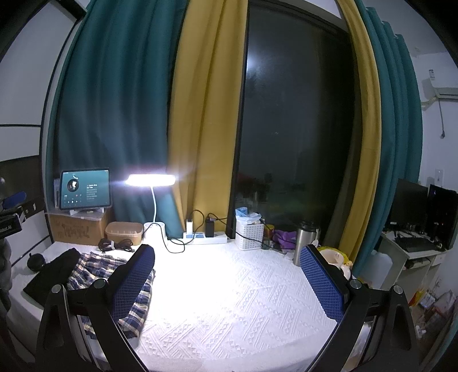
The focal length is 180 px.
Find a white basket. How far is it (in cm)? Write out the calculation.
Position in the image: (253, 231)
Edges: (235, 235), (262, 237)
Apparent span = √((262 − 235)² + (237 − 235)²) = 27 px
True span ≈ 10.9 cm
Distance = focal length × true span ÷ apparent span = 180 × 10.9 ÷ 27 = 72.7 cm
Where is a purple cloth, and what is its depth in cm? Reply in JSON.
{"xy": [286, 239], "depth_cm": 66.9}
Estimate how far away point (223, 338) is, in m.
0.296
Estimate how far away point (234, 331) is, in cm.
31.5
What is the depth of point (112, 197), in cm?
66.0
